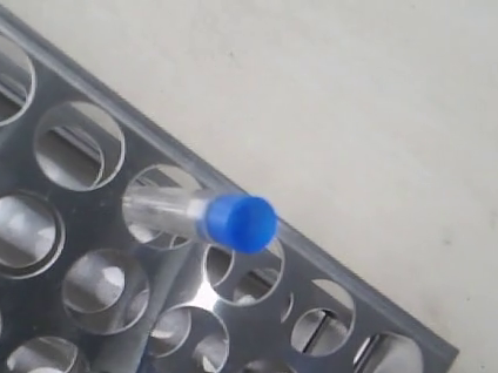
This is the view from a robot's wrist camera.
- the blue cap located at (x=237, y=222) tip-to-tip length: 15 millimeters.
- the blue cap located at (x=237, y=222) width across: 11 millimeters.
- the blue cap located at (x=237, y=222) range from camera: 113 millimeters.
